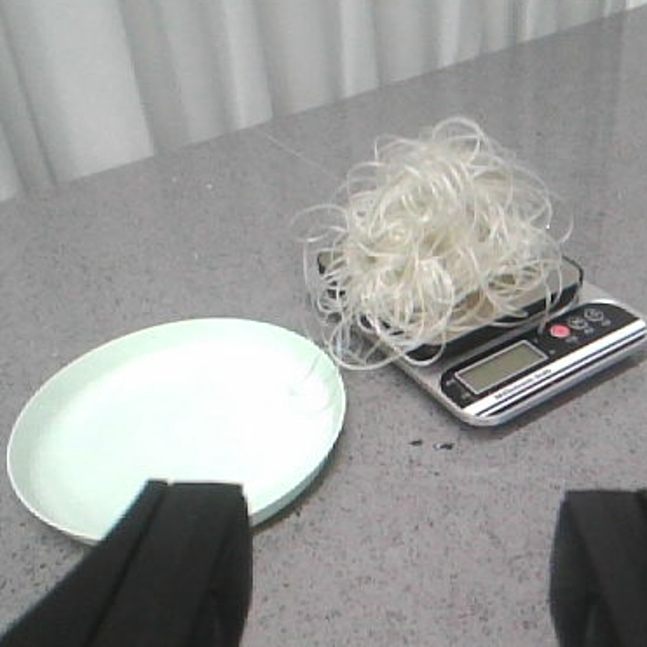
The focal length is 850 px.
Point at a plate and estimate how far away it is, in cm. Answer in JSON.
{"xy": [232, 400], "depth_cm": 51.0}
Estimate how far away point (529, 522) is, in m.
0.43
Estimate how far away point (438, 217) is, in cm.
50.7
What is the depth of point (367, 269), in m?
0.52
